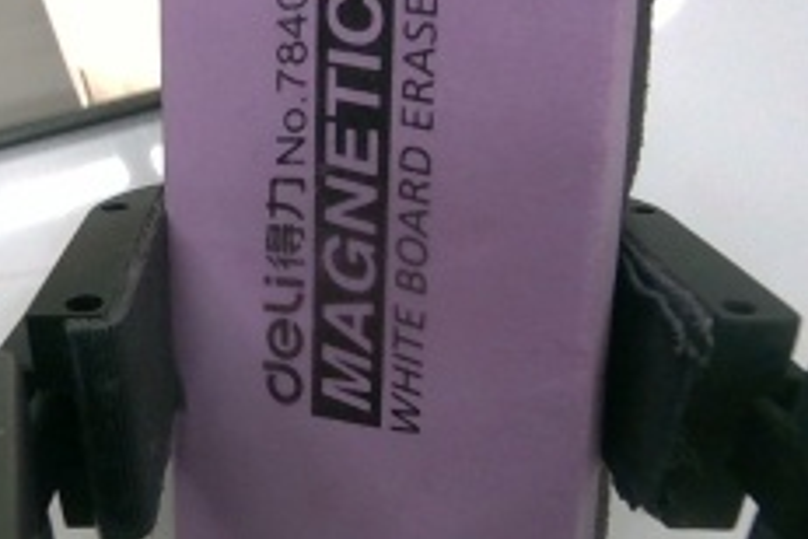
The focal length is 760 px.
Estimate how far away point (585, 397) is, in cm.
8.3
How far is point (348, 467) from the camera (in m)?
0.096
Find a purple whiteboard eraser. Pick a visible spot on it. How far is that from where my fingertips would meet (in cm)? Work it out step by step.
Where the fingertips would meet: pixel (355, 286), depth ~ 10.8 cm
Purple whiteboard eraser: pixel (407, 33), depth ~ 8.1 cm
Forward = object depth - fingertip depth = 8.1 - 10.8 = -2.7 cm
Right of the fingertips ~ 0.4 cm
Down from the fingertips ~ -2.6 cm
Total distance = sqrt(forward**2 + right**2 + down**2) = sqrt((-2.7)**2 + 0.4**2 + (-2.6)**2) = 3.8 cm
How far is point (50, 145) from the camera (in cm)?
11.2
